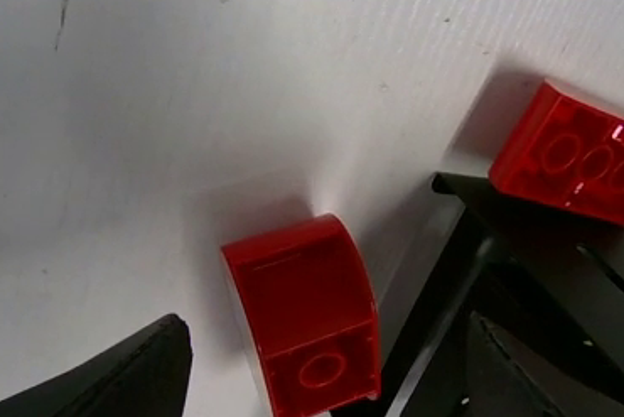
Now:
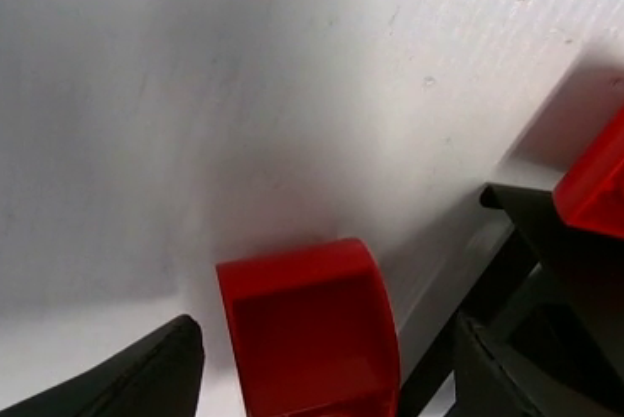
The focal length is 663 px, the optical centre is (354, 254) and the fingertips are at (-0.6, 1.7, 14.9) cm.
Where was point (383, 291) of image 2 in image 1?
[357, 252]
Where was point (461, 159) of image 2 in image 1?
[414, 151]
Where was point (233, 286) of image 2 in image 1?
[237, 256]
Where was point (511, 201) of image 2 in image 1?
[458, 185]
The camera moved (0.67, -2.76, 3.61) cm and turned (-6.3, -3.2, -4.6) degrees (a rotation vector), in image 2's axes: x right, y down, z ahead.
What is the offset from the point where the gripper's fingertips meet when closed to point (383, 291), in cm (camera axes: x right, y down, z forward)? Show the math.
Same point in image 1: (357, 252)
Lens distortion: small
With the camera's turn undone = (357, 252) rotated by (6.3, 3.2, 4.6) degrees = (397, 181)
Parallax in y = 181 - 291 = -110 px
Pixels from centre = 181 - 254 = -73 px
Depth = (focal length * move down - pixels from centre * move ahead) / parallax = (663 * (-2.76) - (-73) * 3.61) / (-110) = (-1829.88 - (-263.53)) / (-110) = -1566.35 / (-110) = 14.2 cm
Right of the camera = (x - centre x) * depth / focal length = (383 - 354) * 14.2 / 663 = 0.6 cm
Down from the camera = (y - centre y) * depth / focal length = (291 - 254) * 14.2 / 663 = 0.8 cm
From the fingertips = (right, down, depth) - fingertips = (0.6, 0.8, 14.2) - (-0.6, 1.7, 14.9) = (1.2, -0.9, -0.7) cm
If I closed now, would that point be between the fingertips? maybe
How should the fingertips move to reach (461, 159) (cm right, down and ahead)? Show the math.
Same point in image 1: (414, 151)
Lens distortion: small
With the camera's turn undone = (414, 151) rotated by (6.3, 3.2, 4.6) degrees = (465, 81)
Parallax in y = 81 - 159 = -78 px
Pixels from centre = 81 - 254 = -173 px
Depth = (focal length * move down - pixels from centre * move ahead) / parallax = (663 * (-2.76) - (-173) * 3.61) / (-78) = (-1829.88 - (-624.53)) / (-78) = -1205.35 / (-78) = 15.5 cm
Right of the camera = (x - centre x) * depth / focal length = (461 - 354) * 15.5 / 663 = 2.5 cm
Down from the camera = (y - centre y) * depth / focal length = (159 - 254) * 15.5 / 663 = -2.2 cm
From the fingertips = (right, down, depth) - fingertips = (2.5, -2.2, 15.5) - (-0.6, 1.7, 14.9) = (3.1, -3.9, 0.6) cm
If I closed now, would that point be between the fingertips? no
